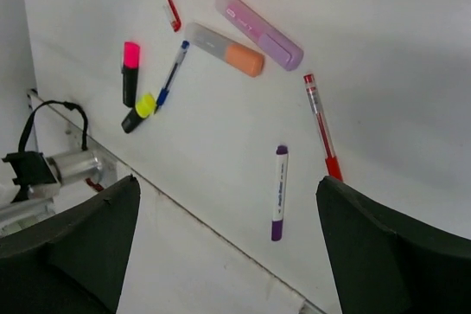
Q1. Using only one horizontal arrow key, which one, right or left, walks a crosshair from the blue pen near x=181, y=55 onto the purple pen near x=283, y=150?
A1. right

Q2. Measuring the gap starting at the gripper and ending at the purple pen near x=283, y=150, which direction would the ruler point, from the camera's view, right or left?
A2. right

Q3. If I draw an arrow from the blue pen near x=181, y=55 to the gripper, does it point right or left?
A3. right

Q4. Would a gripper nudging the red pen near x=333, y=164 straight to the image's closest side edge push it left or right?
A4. right

